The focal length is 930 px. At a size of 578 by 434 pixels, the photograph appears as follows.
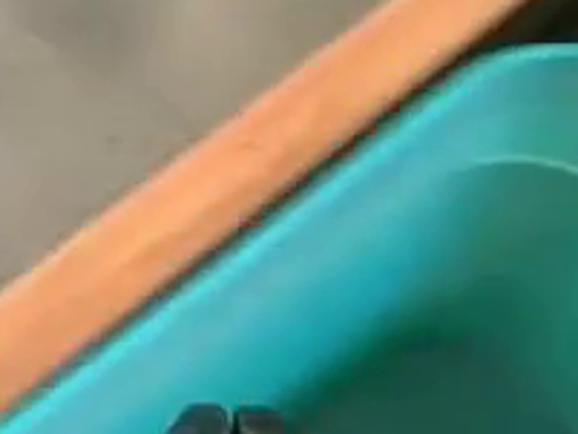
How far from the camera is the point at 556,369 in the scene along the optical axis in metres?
0.17

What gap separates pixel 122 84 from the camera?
4.140 feet

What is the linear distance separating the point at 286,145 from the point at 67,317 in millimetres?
50

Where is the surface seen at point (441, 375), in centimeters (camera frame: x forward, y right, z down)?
(16.7, 2.6, 2.8)

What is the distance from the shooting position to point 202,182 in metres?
0.17

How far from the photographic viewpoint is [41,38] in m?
1.29

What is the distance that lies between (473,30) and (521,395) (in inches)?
2.75

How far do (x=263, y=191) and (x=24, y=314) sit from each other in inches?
1.83

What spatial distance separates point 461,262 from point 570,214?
0.02 metres

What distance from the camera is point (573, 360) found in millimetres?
164

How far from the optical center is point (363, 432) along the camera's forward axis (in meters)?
0.16

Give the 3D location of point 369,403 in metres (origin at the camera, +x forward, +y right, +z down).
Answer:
(0.164, 0.014, 0.033)

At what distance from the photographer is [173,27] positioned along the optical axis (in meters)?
1.31

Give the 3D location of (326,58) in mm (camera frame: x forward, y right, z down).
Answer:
(181, 6, -29)

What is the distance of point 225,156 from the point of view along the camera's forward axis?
0.555 feet

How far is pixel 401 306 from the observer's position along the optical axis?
0.525 ft
